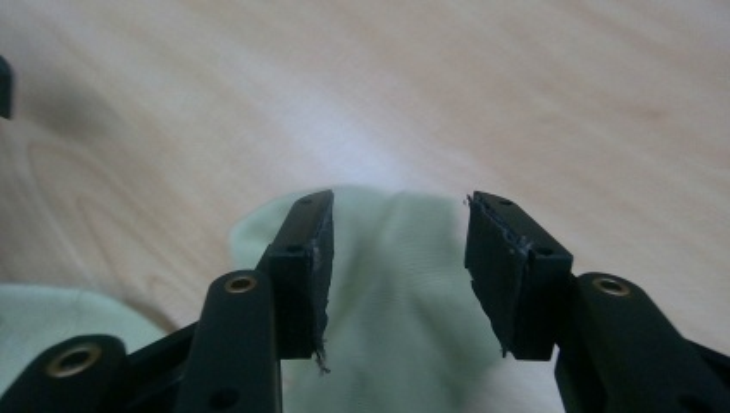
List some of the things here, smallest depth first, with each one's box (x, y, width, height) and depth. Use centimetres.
- black plastic part: [572, 274, 158, 139]; 6.1 cm
- black plastic part: [174, 270, 107, 143]; 6.2 cm
- black plastic part: [0, 336, 126, 77]; 6.2 cm
- black plastic part: [465, 191, 108, 169]; 8.9 cm
- black plastic part: [257, 191, 77, 169]; 8.9 cm
- light green cloth: [231, 188, 270, 225]; 13.6 cm

